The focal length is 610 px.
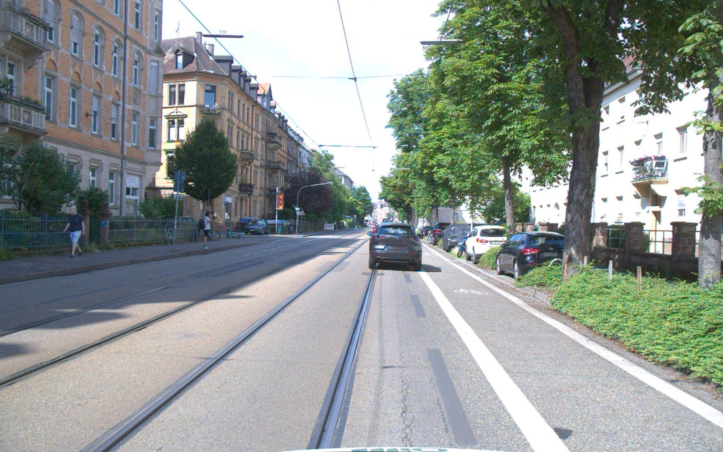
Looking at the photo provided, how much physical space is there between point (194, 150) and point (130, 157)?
7.52 metres

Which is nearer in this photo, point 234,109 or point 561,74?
point 561,74

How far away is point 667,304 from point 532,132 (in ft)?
43.5

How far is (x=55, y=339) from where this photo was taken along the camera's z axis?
7.58 m

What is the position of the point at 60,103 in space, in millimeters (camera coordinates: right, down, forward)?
(-16260, -5989, 32157)

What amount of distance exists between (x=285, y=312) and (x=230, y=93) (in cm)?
5921

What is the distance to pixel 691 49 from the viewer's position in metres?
7.92

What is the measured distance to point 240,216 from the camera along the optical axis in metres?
73.0

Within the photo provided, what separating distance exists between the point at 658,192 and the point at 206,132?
33488 mm

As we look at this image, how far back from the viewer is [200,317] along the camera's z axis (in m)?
9.33

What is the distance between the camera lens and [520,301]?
1288cm

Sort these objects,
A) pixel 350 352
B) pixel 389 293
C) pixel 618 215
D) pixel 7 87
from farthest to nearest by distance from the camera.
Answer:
pixel 618 215 > pixel 7 87 > pixel 389 293 > pixel 350 352

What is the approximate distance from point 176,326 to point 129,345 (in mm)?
1405

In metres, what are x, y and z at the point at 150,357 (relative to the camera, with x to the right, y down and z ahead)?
(-2.38, 1.41, 6.67)

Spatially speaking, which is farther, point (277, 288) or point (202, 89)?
point (202, 89)

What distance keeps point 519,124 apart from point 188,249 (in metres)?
16.3

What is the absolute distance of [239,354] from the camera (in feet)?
22.6

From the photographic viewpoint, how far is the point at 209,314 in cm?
960

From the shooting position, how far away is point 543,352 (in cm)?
763

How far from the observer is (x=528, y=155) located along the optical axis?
2074 centimetres

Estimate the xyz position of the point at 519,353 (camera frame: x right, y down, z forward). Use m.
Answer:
(1.86, 1.53, 7.44)

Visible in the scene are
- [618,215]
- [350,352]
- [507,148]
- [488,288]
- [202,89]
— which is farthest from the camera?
[202,89]

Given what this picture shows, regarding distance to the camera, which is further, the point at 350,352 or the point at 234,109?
the point at 234,109
